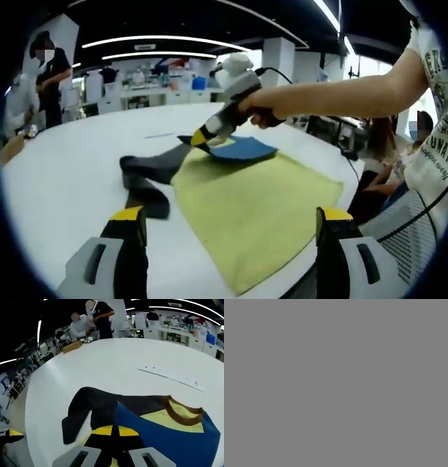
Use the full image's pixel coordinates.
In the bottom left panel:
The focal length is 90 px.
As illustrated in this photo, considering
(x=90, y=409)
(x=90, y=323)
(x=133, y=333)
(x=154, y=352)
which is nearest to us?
(x=90, y=409)

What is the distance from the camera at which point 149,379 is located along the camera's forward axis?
28.2cm

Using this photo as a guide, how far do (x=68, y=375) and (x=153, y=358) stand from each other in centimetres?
47.9

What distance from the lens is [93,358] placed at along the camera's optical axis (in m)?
0.560

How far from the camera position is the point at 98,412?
207mm

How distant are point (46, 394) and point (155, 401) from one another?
0.496 meters

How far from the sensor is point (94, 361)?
0.512 metres

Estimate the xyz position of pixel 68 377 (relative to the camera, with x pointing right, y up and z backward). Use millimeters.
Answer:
(-232, 28, -424)

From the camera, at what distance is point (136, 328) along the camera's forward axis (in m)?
1.834

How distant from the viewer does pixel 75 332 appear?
4.115 feet

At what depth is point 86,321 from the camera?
122.8 cm

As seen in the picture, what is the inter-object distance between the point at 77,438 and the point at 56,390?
0.291 meters

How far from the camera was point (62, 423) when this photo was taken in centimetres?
20.5

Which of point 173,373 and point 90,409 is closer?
point 90,409

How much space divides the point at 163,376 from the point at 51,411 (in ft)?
1.467

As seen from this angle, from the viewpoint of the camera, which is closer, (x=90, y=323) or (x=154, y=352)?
(x=154, y=352)

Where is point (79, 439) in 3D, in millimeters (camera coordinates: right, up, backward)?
(-80, -138, -169)
